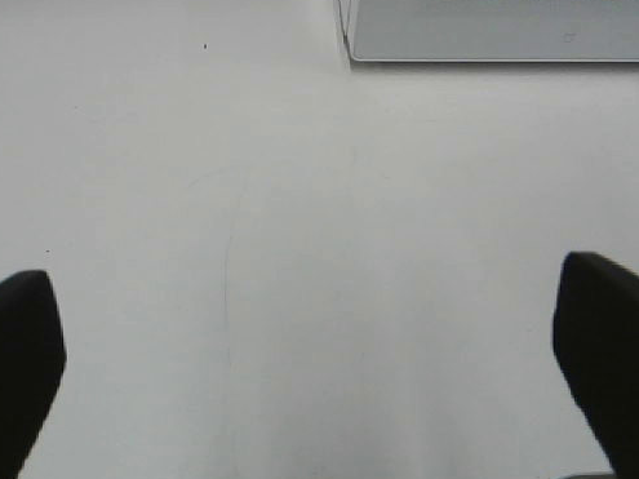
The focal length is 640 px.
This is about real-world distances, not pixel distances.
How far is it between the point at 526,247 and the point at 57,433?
312mm

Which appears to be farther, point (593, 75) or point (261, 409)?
point (593, 75)

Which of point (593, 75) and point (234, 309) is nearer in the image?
point (234, 309)

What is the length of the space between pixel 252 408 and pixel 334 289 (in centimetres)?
9.1

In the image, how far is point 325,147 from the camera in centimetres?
48.2

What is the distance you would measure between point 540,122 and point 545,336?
19.2 centimetres

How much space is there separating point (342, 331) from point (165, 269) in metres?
0.121

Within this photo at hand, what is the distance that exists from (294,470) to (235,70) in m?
0.321

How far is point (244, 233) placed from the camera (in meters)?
0.434

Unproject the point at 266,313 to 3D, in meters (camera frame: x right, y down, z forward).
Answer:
(-0.033, 0.046, 0.402)

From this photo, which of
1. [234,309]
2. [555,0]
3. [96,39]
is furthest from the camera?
[96,39]

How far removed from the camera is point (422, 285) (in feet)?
1.377

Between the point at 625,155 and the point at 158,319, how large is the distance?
0.369m

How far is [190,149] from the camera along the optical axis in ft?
1.550

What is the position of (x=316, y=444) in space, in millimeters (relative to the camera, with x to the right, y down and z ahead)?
(-2, 111, 359)

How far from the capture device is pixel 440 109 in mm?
514

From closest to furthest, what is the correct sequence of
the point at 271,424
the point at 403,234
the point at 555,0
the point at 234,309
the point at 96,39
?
the point at 271,424 < the point at 234,309 < the point at 403,234 < the point at 555,0 < the point at 96,39

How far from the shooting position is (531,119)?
513 millimetres

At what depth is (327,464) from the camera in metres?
0.354

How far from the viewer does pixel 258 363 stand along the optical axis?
382mm

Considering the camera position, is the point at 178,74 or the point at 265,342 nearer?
the point at 265,342

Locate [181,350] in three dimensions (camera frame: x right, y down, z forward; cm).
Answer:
(-8.2, 6.5, 38.4)

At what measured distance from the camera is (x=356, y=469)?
354mm
